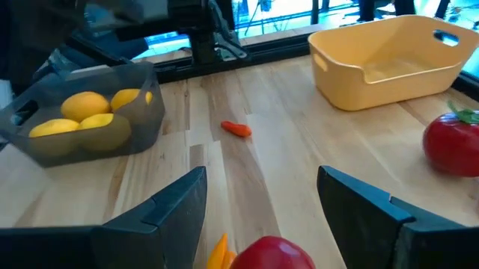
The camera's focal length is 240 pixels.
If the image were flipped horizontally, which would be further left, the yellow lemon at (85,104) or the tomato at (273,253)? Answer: The tomato
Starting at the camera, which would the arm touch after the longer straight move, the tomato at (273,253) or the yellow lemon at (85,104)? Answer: The yellow lemon
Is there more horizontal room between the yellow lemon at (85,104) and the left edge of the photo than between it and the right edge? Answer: No
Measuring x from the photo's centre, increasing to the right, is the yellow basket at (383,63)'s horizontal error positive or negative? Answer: Positive
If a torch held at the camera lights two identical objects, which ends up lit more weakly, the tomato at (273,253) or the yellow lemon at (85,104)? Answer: The yellow lemon
